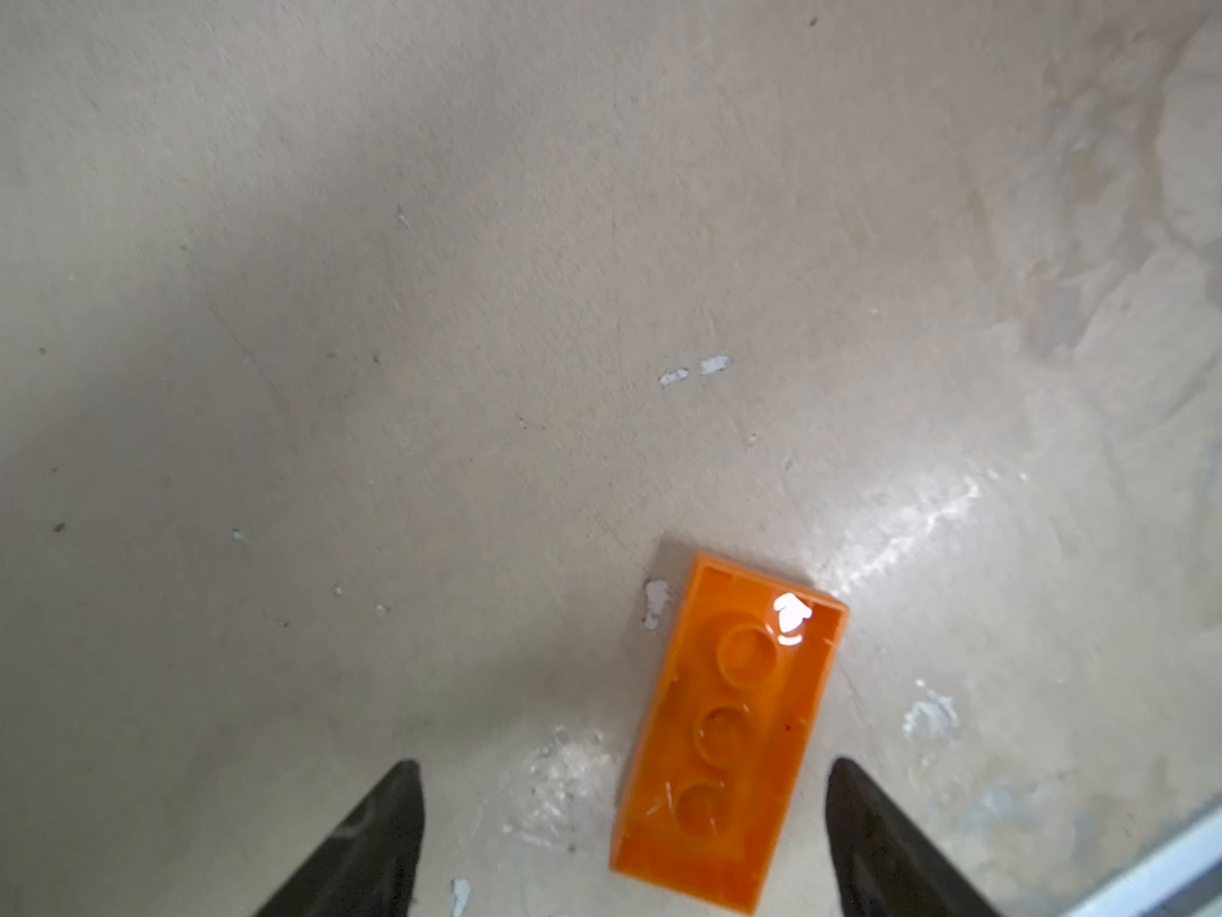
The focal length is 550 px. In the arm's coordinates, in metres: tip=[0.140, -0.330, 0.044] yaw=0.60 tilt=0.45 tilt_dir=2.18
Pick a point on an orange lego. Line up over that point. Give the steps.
Orange lego: pixel (730, 743)
Where the gripper would land: (628, 707)
Gap right in the image ≈ 0.021 m
Gap up in the image ≈ -0.002 m
Image right, in the arm's axes = (cos(yaw), sin(yaw)) = (cos(0.60), sin(0.60)) = (0.825, 0.565)
Image up, in the arm's axes = (-sin(yaw), cos(yaw)) = (-0.565, 0.825)
Move = gap right * image right + gap up * image up = 0.021 * (0.825, 0.565) + (-0.002) * (-0.565, 0.825) = (0.018, 0.010) m
New position = tip + move = (0.140, -0.330) + (0.018, 0.010) = (0.158, -0.320) m
Length of the move = sqrt(0.018^2 + 0.010^2) = 0.021 m
Lined up to begin with (within 0.02 m)? 0.021 >= 0.02, so no
